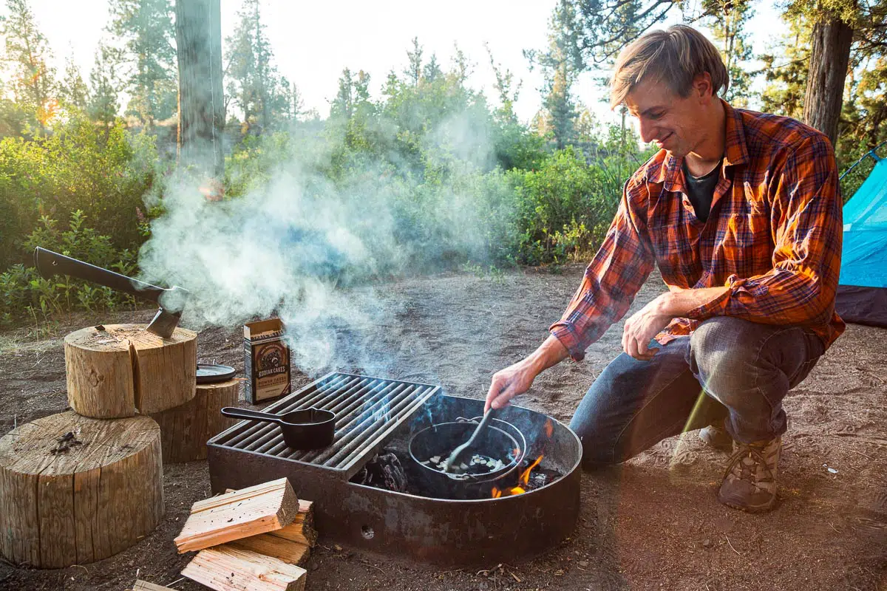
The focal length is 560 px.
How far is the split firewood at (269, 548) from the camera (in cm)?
190.6
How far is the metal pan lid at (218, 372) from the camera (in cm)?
288.1
